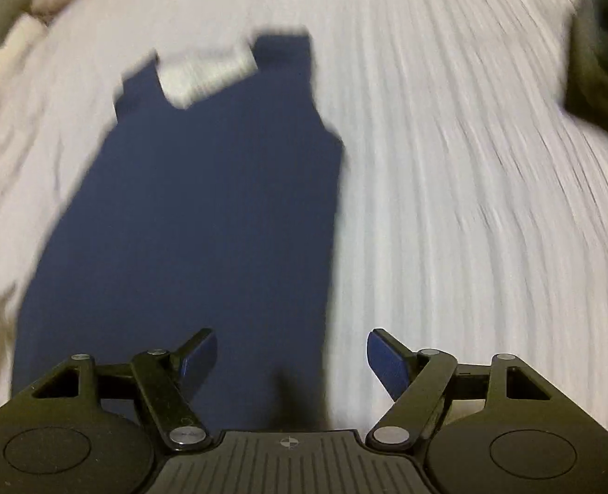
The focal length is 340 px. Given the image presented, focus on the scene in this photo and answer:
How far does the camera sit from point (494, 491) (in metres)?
0.04

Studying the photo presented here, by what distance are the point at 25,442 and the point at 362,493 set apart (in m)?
0.06

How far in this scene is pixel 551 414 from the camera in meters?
0.05

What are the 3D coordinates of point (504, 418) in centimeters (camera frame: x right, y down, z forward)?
(4.2, 3.5, 5.6)

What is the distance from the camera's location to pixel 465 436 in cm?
5.3

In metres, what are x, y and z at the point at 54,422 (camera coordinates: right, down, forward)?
(-0.049, 0.035, 0.049)

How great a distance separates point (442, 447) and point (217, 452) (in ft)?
0.13

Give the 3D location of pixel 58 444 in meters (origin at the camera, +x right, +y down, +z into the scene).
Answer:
(-0.044, 0.036, 0.043)

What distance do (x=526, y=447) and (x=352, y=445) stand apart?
0.03 meters

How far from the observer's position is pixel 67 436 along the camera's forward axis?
0.05 m

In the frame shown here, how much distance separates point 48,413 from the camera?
51mm

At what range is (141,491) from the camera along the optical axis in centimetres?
4.0

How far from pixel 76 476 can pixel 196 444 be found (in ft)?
0.08

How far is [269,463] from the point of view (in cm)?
4.9

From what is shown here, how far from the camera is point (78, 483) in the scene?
36 mm

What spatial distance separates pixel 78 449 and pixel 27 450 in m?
0.01

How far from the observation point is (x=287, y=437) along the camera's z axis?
0.186 ft
